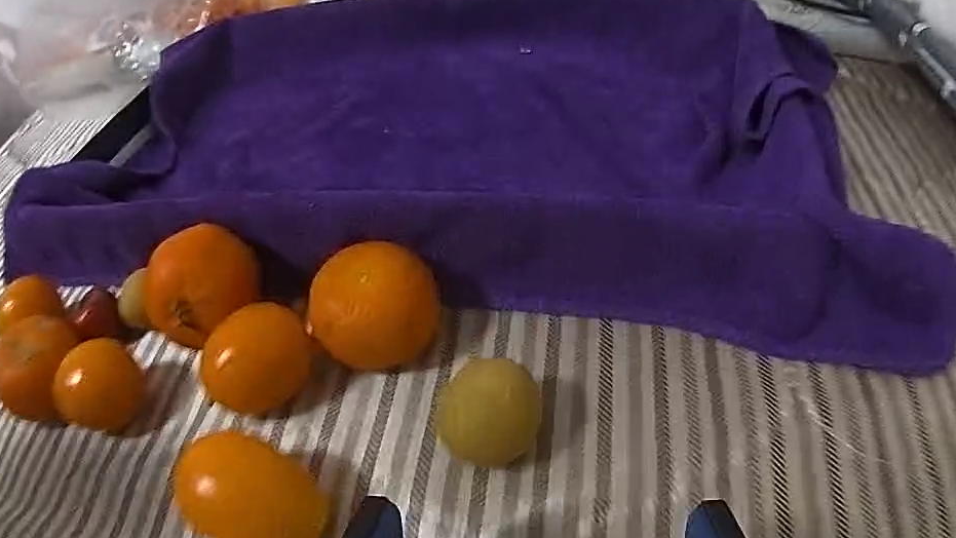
1. If you're looking at the oval orange fruit at (251, 493) in the image and want to look at the yellow-green fruit at (490, 412) next, which way do you shift your gaze, right or left?
right
2. If the camera were pointing due south, would the oval orange fruit at (251, 493) be east or west of the yellow-green fruit at (490, 412)?
east
